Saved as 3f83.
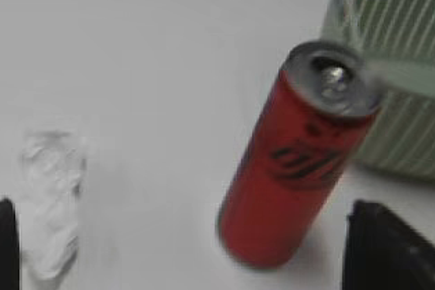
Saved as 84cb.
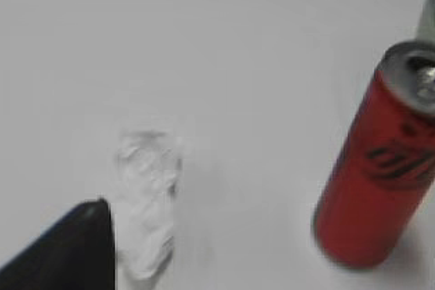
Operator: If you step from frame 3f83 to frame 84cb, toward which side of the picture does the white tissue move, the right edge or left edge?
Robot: right edge
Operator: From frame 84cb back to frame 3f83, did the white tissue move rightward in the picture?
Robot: no
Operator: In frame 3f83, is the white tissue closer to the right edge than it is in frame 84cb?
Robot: no
